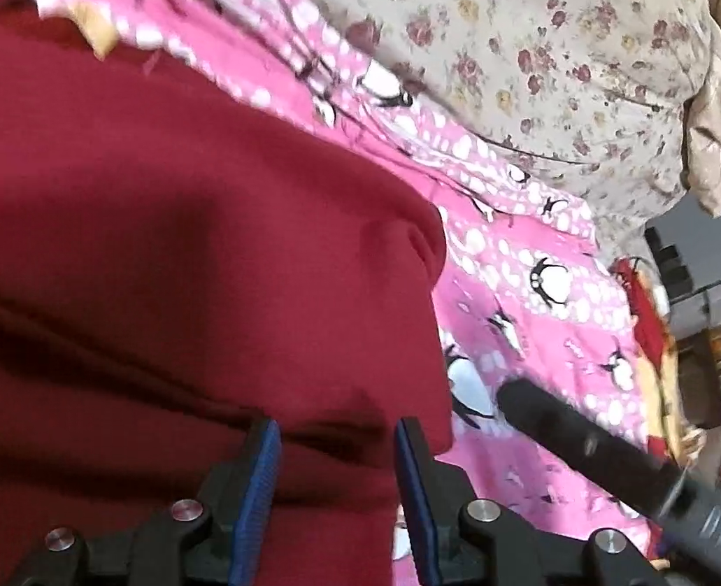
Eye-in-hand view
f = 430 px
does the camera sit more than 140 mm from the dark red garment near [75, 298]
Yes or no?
No.

